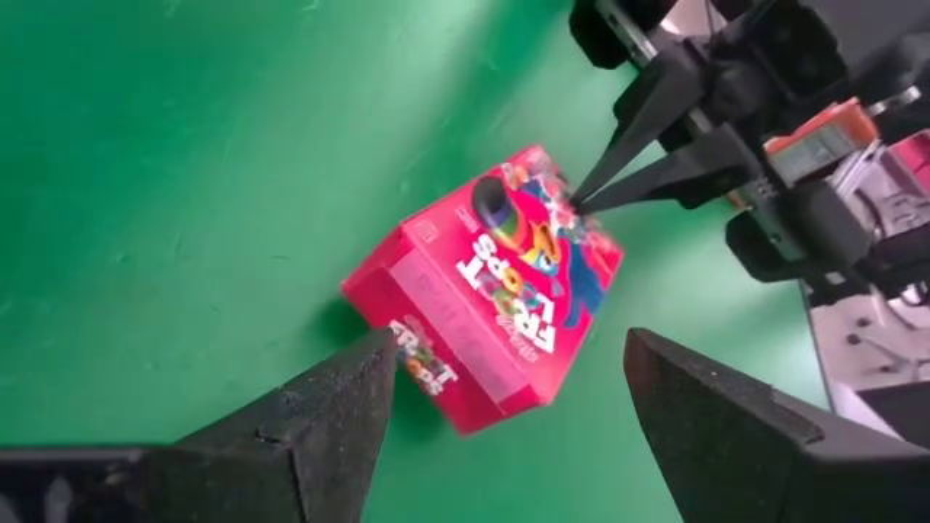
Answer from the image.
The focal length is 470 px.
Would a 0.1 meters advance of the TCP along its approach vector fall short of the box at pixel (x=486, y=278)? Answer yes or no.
No.
